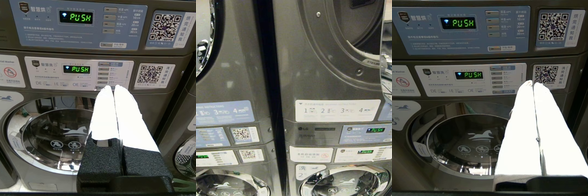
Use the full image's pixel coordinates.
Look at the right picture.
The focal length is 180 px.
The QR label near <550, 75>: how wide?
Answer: Roughly 10.2 centimetres.
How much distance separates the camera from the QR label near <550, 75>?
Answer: 50.5 centimetres.
